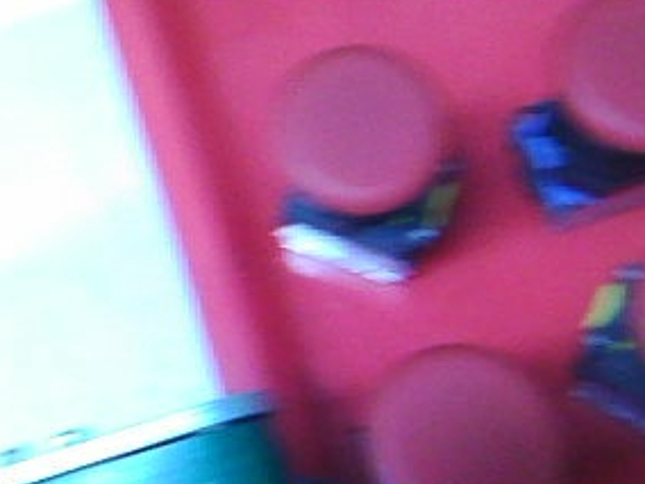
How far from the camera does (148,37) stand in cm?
30.1

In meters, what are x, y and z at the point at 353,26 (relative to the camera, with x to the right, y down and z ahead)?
(0.009, -0.063, 0.331)

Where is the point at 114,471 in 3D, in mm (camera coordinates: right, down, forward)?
(-44, 48, 231)

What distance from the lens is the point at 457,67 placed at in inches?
12.90

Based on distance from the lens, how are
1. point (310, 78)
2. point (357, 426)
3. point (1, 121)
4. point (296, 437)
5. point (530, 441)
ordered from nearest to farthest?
point (530, 441) < point (310, 78) < point (296, 437) < point (357, 426) < point (1, 121)

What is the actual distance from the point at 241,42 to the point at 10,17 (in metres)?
0.072

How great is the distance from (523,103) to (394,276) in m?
0.064

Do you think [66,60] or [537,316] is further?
[66,60]

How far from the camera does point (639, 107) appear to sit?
9.60 inches

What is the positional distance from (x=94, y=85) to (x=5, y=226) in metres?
0.050

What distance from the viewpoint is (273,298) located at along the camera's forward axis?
0.305 m

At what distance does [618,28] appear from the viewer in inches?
9.73

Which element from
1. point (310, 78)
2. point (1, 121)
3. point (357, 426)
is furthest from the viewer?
point (1, 121)

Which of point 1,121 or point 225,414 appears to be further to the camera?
point 1,121

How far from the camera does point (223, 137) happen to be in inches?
12.54

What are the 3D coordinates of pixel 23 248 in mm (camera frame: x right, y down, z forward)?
(-87, 2, 319)

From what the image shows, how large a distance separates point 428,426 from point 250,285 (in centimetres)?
8.3

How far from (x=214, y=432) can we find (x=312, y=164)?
0.061 m

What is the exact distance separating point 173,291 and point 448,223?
0.079 m

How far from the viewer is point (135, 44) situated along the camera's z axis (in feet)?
0.985

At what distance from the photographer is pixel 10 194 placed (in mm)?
323

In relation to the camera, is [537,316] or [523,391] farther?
[537,316]

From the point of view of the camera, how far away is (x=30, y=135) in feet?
1.073
